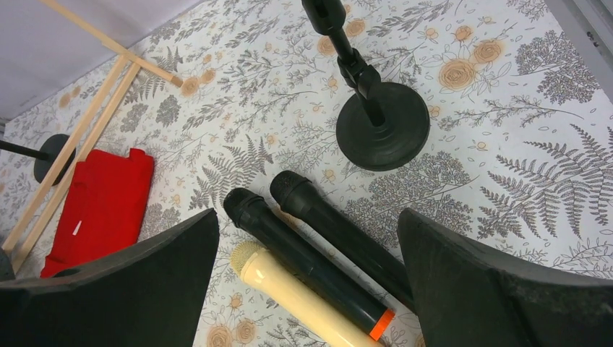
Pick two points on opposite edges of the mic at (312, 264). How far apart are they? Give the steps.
Actual size ≈ 23.6 cm
Opposite edges: (228, 194), (386, 326)
Size in the image = √((386 − 228)² + (326 − 194)²) = 206 px
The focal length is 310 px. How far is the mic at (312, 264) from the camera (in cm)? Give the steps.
Distance from the camera = focal length × actual size / size in the image = 310 × 23.6 / 206 = 35.5 cm
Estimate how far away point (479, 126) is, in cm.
34.1
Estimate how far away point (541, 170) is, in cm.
30.7
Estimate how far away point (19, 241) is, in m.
0.616
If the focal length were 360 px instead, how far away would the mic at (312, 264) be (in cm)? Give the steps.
Distance from the camera = focal length × actual size / size in the image = 360 × 23.6 / 206 = 41.2 cm
